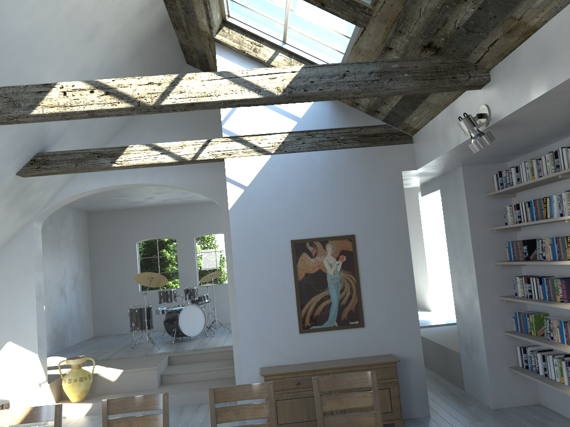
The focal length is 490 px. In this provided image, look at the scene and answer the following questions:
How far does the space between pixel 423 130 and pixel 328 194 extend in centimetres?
126

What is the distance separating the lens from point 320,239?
5.61 meters

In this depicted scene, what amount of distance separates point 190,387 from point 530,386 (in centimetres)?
448

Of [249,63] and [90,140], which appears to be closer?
[249,63]

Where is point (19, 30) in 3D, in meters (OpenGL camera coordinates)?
(-2.15, 1.48, -3.99)

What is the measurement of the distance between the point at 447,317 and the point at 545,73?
707 cm

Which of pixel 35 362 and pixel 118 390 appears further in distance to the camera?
pixel 118 390

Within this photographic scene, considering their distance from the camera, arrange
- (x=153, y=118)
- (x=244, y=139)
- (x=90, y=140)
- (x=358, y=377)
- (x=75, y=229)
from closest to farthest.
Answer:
(x=358, y=377) → (x=244, y=139) → (x=90, y=140) → (x=153, y=118) → (x=75, y=229)

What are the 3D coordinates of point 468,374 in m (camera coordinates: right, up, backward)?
(2.27, -1.99, -6.10)

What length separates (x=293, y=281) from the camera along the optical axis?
18.2ft

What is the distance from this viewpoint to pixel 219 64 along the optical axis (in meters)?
5.77

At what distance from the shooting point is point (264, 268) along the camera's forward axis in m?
5.56

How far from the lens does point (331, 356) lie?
18.0 feet

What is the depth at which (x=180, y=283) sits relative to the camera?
11.8 m

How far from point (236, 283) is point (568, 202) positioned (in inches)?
133

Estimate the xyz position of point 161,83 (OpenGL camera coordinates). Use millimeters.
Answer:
(-933, 979, -3717)

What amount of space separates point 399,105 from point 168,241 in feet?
26.7

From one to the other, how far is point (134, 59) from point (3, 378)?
450 centimetres

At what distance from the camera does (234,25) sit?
572cm

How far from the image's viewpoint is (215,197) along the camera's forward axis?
689cm

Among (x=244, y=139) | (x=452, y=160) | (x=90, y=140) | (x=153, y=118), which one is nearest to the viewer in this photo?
(x=452, y=160)

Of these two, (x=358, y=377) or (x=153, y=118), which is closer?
(x=358, y=377)

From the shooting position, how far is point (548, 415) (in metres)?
5.16
